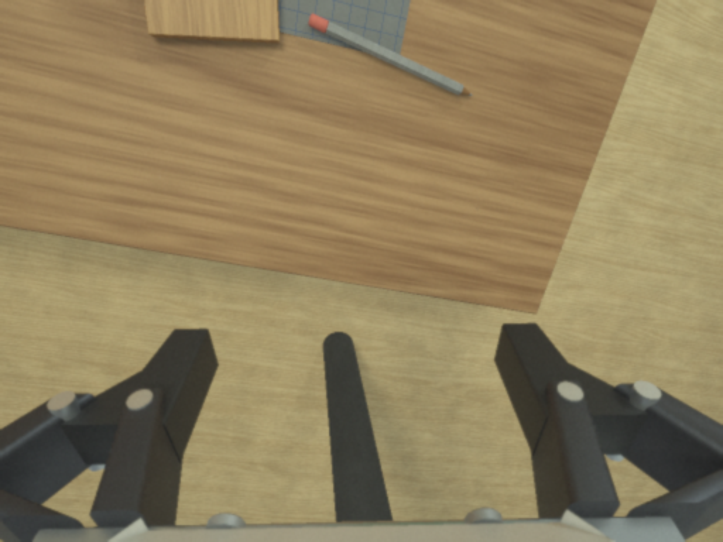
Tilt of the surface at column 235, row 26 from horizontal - 0 deg
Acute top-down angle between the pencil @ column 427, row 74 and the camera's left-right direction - 21 deg
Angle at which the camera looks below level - 70 deg
